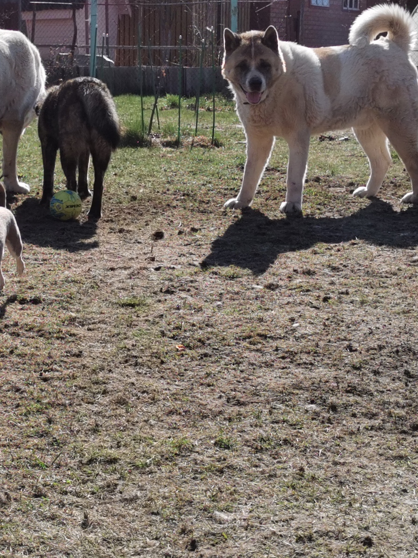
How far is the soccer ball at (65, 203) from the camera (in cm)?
772.7
